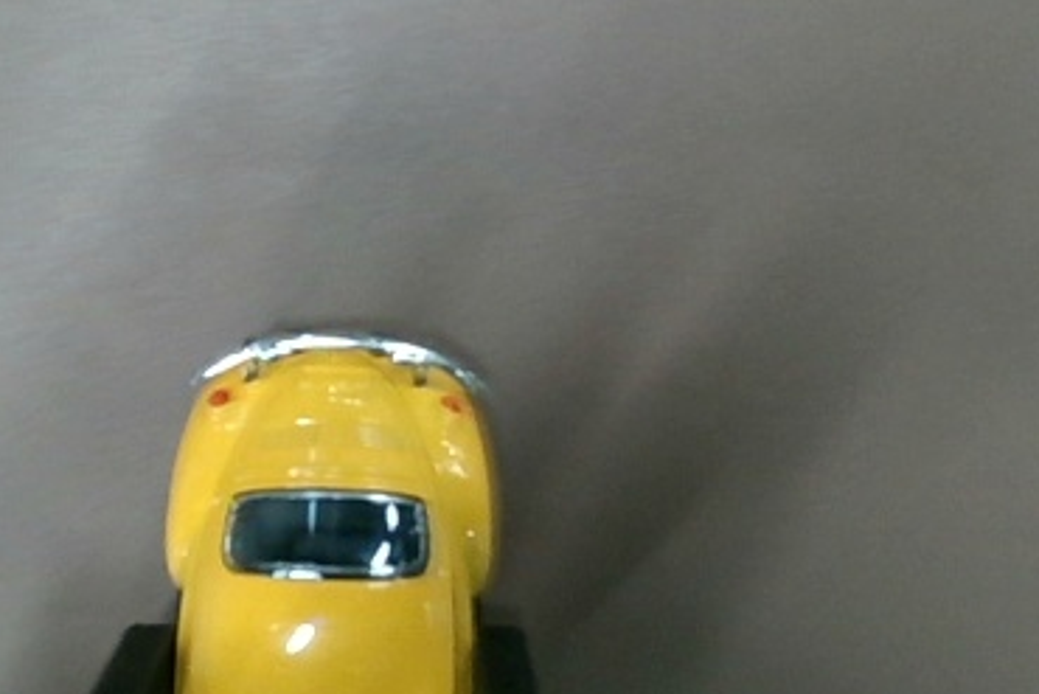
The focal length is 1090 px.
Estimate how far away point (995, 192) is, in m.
0.166
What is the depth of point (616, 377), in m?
0.166
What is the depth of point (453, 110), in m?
0.163
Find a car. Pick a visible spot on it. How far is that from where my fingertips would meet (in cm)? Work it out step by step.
Where the fingertips would meet: at (322, 687), depth: about 16.4 cm
Car: at (329, 532), depth: about 13.7 cm
Forward = object depth - fingertip depth = 13.7 - 16.4 = -2.7 cm
Right of the fingertips: about 0.3 cm
Down from the fingertips: about -3.0 cm
Straight-line distance = sqrt(forward^2 + right^2 + down^2) = sqrt((-2.7)^2 + 0.3^2 + (-3.0)^2) = 4.0 cm
